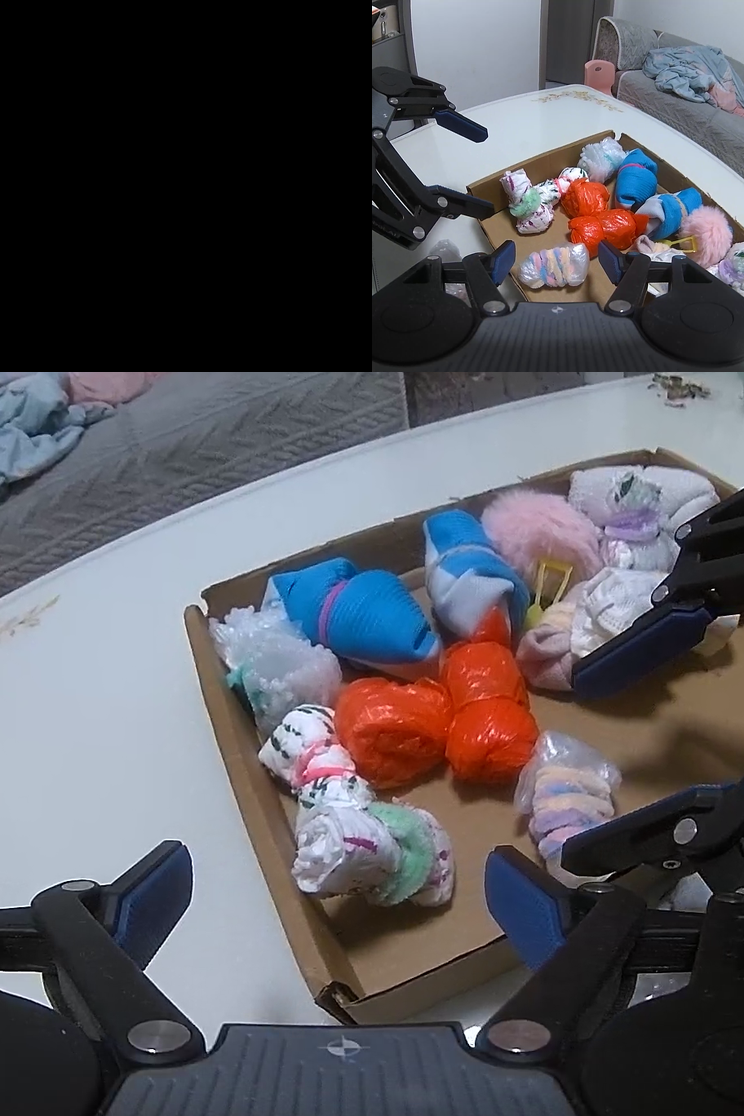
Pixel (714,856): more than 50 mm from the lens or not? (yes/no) Yes
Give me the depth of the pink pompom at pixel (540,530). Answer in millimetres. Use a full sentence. From the look of it, the pink pompom at pixel (540,530) is 293 mm from the camera.
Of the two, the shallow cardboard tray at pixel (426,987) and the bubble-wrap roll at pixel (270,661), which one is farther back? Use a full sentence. From the camera's viewpoint, the farther of the shallow cardboard tray at pixel (426,987) and the bubble-wrap roll at pixel (270,661) is the bubble-wrap roll.
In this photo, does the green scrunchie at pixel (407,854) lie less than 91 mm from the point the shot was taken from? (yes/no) No
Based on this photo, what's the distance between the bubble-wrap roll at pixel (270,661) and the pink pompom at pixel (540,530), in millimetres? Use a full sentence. The distance separating the bubble-wrap roll at pixel (270,661) and the pink pompom at pixel (540,530) is roughly 154 mm.
